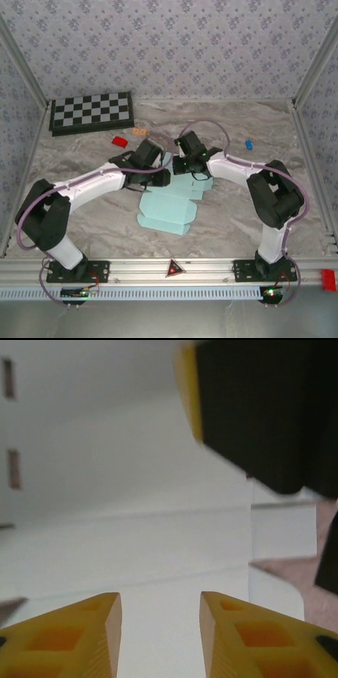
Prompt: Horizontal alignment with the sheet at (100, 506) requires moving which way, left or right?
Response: left

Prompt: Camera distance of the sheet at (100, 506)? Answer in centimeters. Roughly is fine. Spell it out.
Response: seventeen centimetres

